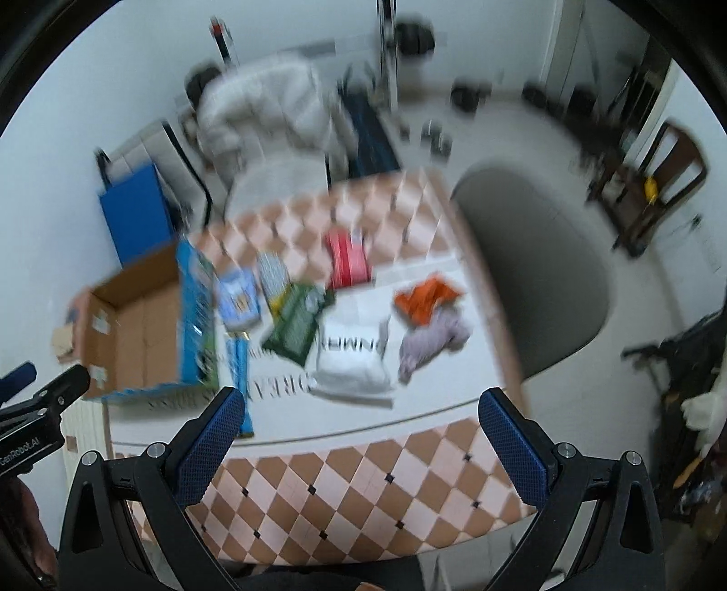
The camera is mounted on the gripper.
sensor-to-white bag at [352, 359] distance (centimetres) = 41.0
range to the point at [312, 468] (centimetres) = 39.3
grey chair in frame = yes
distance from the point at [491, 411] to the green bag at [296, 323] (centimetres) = 38.9
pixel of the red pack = [348, 264]
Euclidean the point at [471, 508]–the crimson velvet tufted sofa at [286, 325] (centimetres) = not in view
